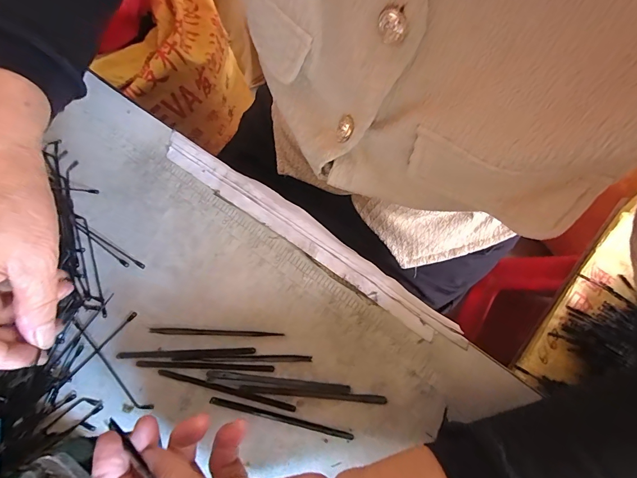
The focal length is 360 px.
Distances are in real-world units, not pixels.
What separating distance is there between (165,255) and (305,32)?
18.3 centimetres

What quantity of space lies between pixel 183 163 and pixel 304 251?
121 mm

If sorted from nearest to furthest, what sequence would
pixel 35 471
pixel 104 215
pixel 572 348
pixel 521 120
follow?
pixel 521 120
pixel 35 471
pixel 104 215
pixel 572 348

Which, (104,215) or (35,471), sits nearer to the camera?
(35,471)

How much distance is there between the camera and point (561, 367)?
1.429 ft

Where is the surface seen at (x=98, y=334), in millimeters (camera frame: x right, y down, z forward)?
(-162, 70, 265)

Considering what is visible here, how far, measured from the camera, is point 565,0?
14.5 cm

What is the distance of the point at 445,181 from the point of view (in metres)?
0.223

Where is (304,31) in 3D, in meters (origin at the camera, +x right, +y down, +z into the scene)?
(-0.008, -0.121, 0.212)

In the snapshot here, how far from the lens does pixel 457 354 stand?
0.804 feet

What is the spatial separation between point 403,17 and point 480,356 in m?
0.211

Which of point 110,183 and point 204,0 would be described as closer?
point 110,183

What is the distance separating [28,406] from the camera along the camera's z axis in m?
0.256

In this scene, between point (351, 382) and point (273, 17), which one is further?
point (351, 382)

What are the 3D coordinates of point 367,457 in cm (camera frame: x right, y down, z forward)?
(3.2, 14.2, 23.6)

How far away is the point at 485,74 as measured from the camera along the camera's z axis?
0.177m

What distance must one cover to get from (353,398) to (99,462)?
0.147 meters

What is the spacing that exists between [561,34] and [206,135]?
0.639m

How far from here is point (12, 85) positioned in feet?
0.680

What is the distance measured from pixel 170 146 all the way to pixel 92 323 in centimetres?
14.7

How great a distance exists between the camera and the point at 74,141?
29.6cm

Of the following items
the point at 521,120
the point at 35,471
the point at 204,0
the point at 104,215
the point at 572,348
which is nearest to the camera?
the point at 521,120

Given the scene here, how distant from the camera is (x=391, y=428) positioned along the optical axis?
23.6cm
